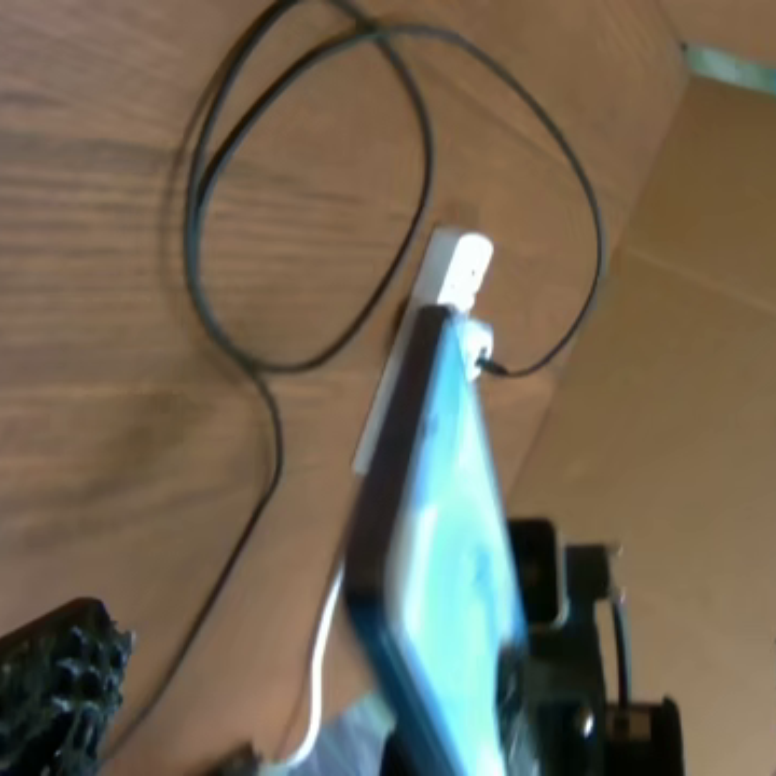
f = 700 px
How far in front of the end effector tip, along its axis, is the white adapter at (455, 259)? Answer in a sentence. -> Projected onto the approach axis, the distance from the fingertips to the white adapter at (455, 259) comes to 42.0 centimeters.
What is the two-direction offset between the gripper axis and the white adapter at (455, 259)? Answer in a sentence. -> In the gripper's frame, pointing the fingers straight at the white adapter at (455, 259) calls for a shift of 0.4 centimeters left and 6.5 centimeters down.
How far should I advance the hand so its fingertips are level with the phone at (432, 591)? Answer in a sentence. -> The forward offset of the phone at (432, 591) from the gripper's fingertips along the gripper's axis is 2.0 centimeters.
